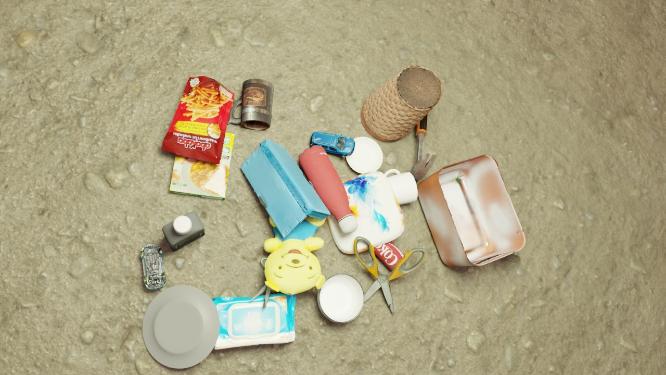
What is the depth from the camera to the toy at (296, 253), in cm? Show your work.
Edge pixels: (307, 217), (307, 290)
True size parallel to the image plane ≈ 17.4 cm
Size in the image = 290 − 217 = 73 px
Focal length ≈ 480 px
Distance = focal length × true size ÷ size in the image = 480 × 17.4 ÷ 73 = 114.4 cm
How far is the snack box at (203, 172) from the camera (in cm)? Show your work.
Edge pixels: (226, 133), (216, 199)
True size parallel to the image plane ≈ 16.4 cm
Size in the image = √((226 − 216)² + (199 − 133)²) = 67 px
Distance = focal length × true size ÷ size in the image = 480 × 16.4 ÷ 67 = 117.5 cm
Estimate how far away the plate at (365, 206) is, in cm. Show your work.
Edge pixels: (329, 227), (397, 201)
True size parallel to the image plane ≈ 18.5 cm
Size in the image = √((397 − 329)² + (227 − 201)²) = 73 px
Distance = focal length × true size ÷ size in the image = 480 × 18.5 ÷ 73 = 121.6 cm
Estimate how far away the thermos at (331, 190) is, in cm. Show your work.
Edge pixels: (308, 148), (353, 232)
True size parallel to the image plane ≈ 23.7 cm
Size in the image = √((353 − 308)² + (232 − 148)²) = 95 px
Distance = focal length × true size ÷ size in the image = 480 × 23.7 ÷ 95 = 119.7 cm
